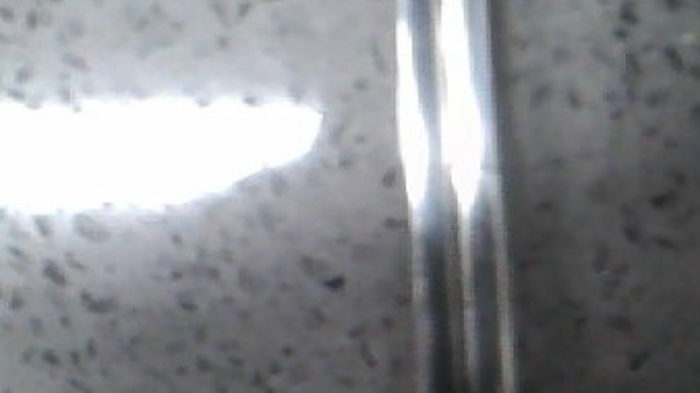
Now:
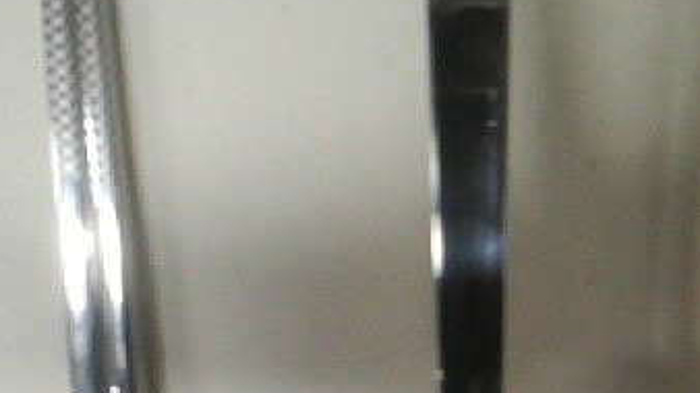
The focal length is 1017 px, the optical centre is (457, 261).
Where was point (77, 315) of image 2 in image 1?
out of view
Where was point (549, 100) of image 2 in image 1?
out of view
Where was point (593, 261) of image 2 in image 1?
out of view
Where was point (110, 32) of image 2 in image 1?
out of view
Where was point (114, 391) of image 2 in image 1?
out of view
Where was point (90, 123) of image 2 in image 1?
out of view
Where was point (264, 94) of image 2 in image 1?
out of view
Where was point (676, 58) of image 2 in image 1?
out of view
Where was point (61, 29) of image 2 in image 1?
out of view
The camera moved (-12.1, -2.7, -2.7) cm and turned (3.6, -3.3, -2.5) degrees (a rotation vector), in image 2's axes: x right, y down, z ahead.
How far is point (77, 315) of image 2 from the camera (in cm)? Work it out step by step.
In image 1: out of view, so can't triangulate
Depth ≈ 14.0 cm
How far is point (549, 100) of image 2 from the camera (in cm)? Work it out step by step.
In image 1: out of view, so can't triangulate
Depth ≈ 12.9 cm
